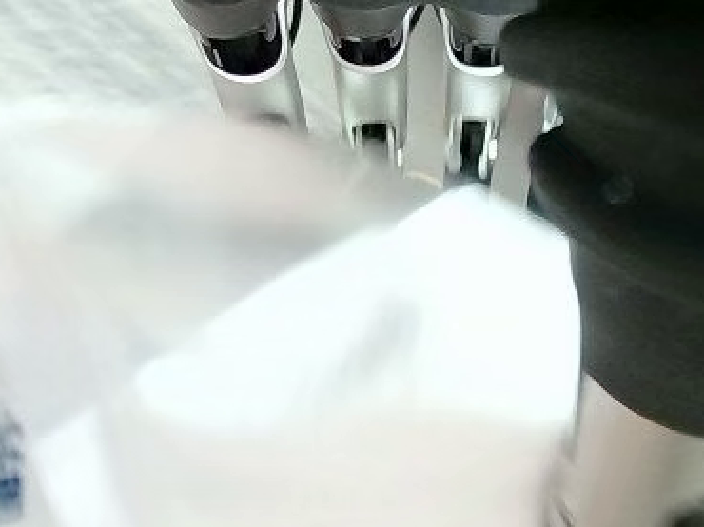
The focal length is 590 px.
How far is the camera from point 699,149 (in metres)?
0.05

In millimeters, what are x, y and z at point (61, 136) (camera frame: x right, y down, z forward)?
(-60, -26, 138)

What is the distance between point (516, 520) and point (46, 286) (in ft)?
0.43

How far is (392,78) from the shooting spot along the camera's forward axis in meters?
0.15

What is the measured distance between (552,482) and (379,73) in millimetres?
106

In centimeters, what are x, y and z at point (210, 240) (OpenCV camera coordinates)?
(-3.4, -0.5, 15.3)

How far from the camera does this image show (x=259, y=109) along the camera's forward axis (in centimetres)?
13.2

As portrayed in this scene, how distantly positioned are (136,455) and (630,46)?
0.12 m

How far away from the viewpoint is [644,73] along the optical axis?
0.169ft

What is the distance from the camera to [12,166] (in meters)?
0.14

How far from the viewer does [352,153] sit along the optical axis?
14.0 centimetres

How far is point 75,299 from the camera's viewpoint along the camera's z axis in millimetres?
177

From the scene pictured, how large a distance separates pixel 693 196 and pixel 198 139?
0.362 feet

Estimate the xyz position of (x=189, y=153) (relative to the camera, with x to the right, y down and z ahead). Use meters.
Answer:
(-0.035, -0.024, 0.139)

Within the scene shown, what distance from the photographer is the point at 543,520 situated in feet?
0.33

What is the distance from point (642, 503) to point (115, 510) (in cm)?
10.9

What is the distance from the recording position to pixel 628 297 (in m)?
0.06

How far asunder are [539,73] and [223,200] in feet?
0.30
